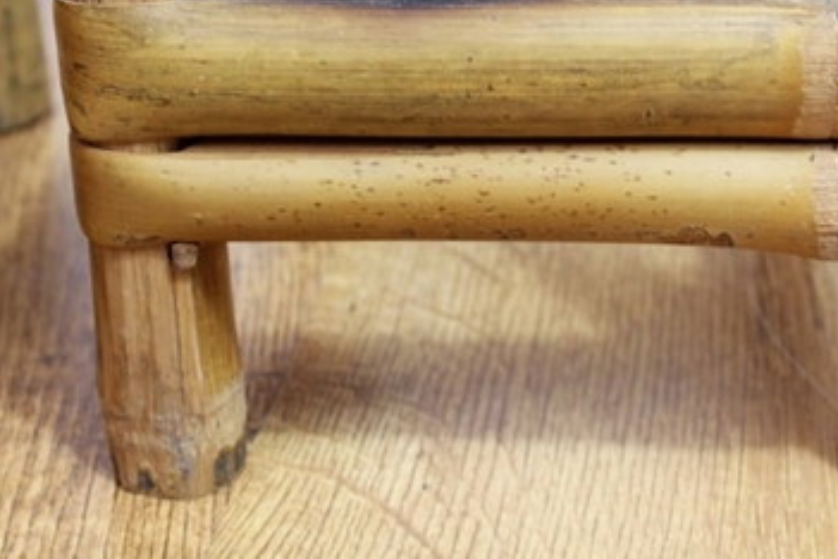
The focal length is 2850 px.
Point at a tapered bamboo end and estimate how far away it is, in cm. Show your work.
Location: (180, 452)
Opposite edges: (113, 462), (247, 440)
Span in the image = √((247 - 113)² + (462 - 440)²) = 136 px
Real span ≈ 3.4 cm
Distance from the camera = focal length · real span / span in the image = 2850 · 3.4 / 136 = 71.2 cm
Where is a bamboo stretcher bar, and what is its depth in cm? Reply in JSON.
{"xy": [550, 63], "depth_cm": 66.3}
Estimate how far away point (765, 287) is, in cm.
83.1
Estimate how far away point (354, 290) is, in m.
0.83
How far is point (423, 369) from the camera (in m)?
0.78
